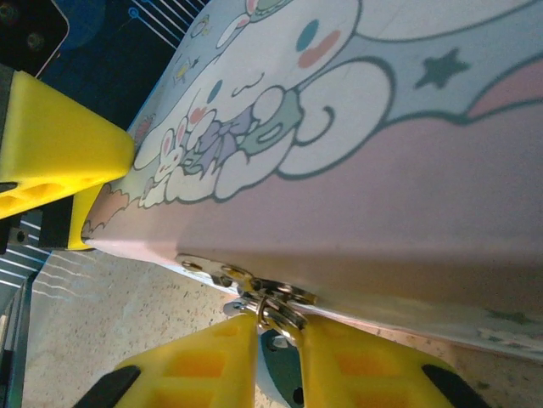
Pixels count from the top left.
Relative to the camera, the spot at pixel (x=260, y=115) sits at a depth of 0.062 meters.
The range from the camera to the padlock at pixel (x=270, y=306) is 0.081 meters.
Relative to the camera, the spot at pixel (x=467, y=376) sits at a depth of 0.084 meters.
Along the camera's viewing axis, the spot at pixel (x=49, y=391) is 0.274 meters out.
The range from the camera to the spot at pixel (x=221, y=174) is 0.062 meters.
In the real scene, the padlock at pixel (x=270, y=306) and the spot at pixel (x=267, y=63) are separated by 0.056 meters, point to point.
